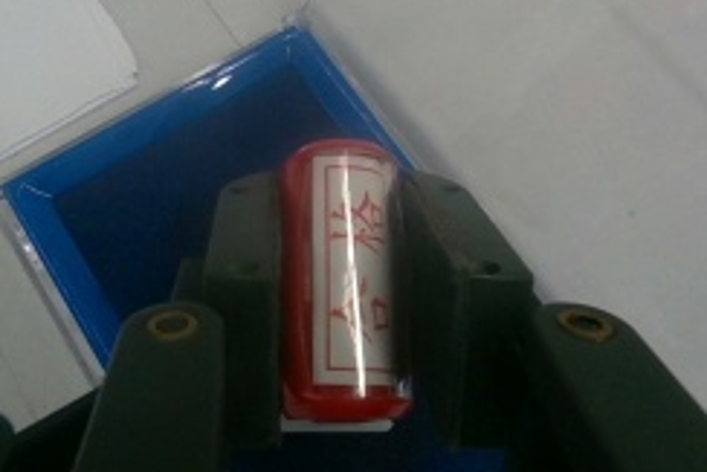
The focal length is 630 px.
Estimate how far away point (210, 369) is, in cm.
6.1
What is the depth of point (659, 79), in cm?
18.2
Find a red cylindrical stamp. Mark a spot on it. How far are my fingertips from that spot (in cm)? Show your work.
Where the fingertips would meet: pixel (332, 227), depth ≈ 11.2 cm
Red cylindrical stamp: pixel (346, 383), depth ≈ 7.9 cm
Ahead = object depth - fingertip depth = 7.9 - 11.2 = -3.3 cm
Right of the fingertips ≈ -0.1 cm
Down from the fingertips ≈ 1.8 cm
Straight-line distance = sqrt(ahead^2 + right^2 + down^2) = sqrt((-3.3)^2 + (-0.1)^2 + 1.8^2) = 3.8 cm
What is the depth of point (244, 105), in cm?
15.3
